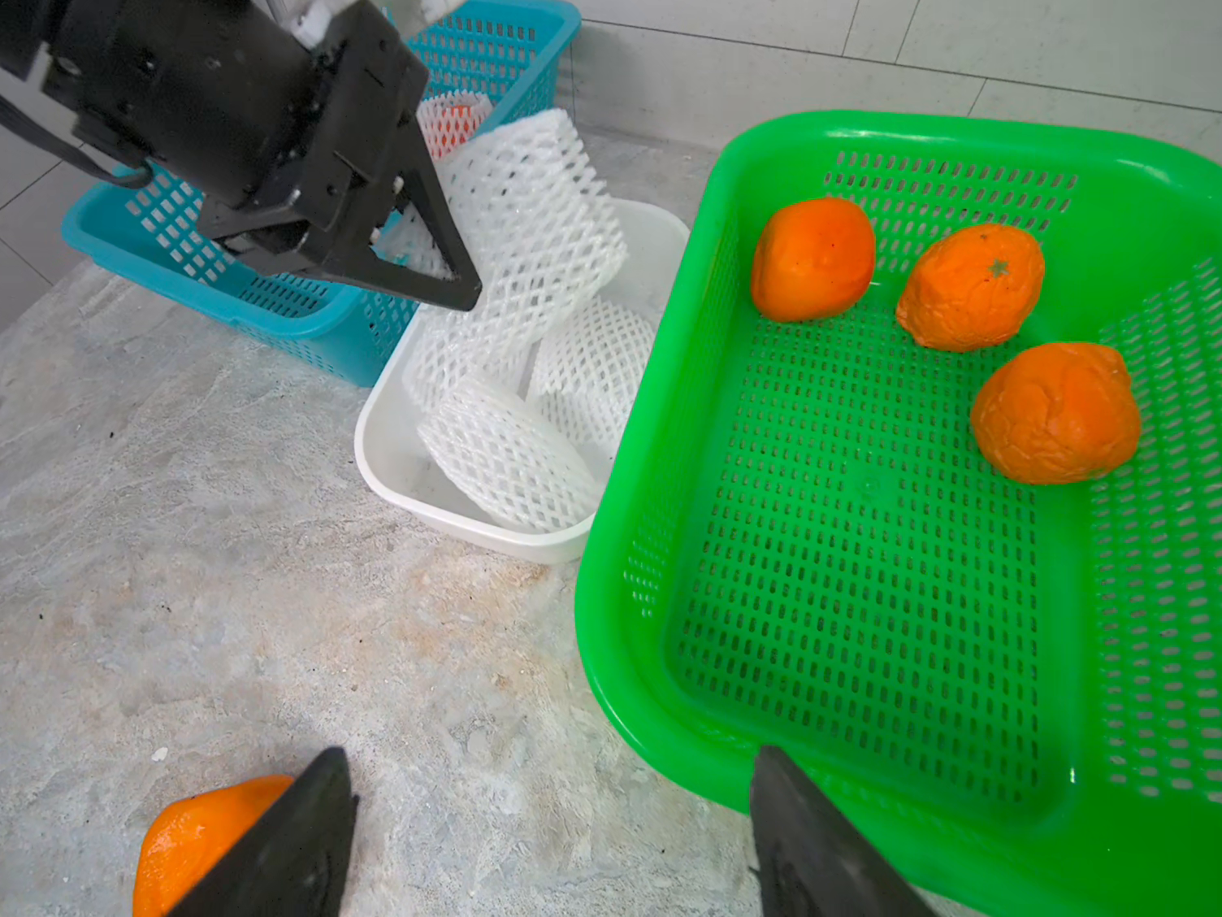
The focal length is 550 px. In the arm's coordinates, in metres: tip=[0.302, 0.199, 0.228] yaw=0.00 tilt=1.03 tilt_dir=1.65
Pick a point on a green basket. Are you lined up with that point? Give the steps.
Green basket: pixel (1041, 671)
Spot straight below the gripper: (604, 811)
Error right in the image ~ 0.222 m
Error up in the image ~ 0.057 m
Image right, in the arm's axes = (cos(yaw), sin(yaw)) = (cos(0.00), sin(0.00)) = (1.000, 0.000)
Image up, in the arm's axes = (-sin(yaw), cos(yaw)) = (0.000, 1.000)
Move = error right * image right + error up * image up = 0.222 * (1.000, 0.000) + 0.057 * (0.000, 1.000) = (0.222, 0.057) m
New position = tip + move = (0.302, 0.199) + (0.222, 0.057) = (0.524, 0.256) m
Distance to move = sqrt(0.222**2 + 0.057**2) = 0.229 m
Lined up (within 0.02 m)? 0.229 >= 0.02, so no
